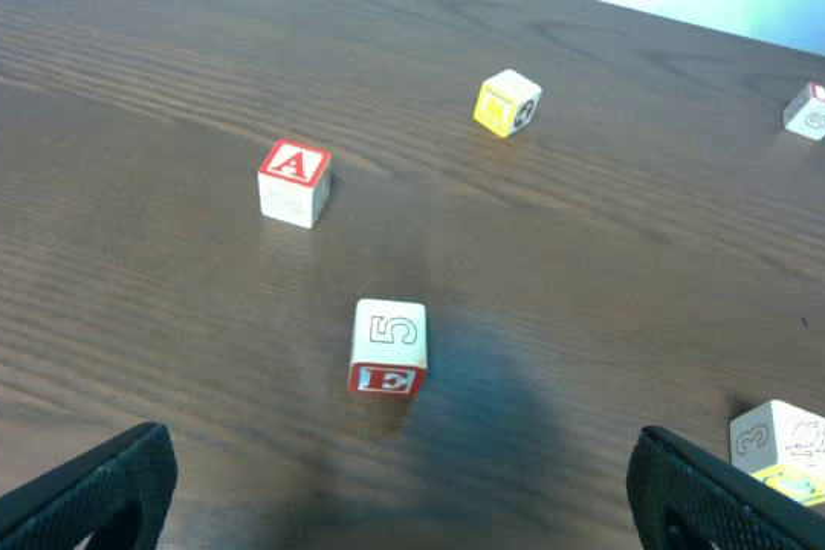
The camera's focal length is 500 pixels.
Query: Gripper needs to go left or right to reach the drawing seen at (x=755, y=436)?
Result: right
Query: Gripper needs to go left or right to reach the block seen at (x=786, y=442)?
Result: right
Query: Gripper needs to go left or right to reach the cube seen at (x=294, y=173)?
Result: left
Query: Along the line the hand is pointing, how far ahead of the fingertips does the drawing seen at (x=755, y=436) lie?
Result: about 9.3 cm
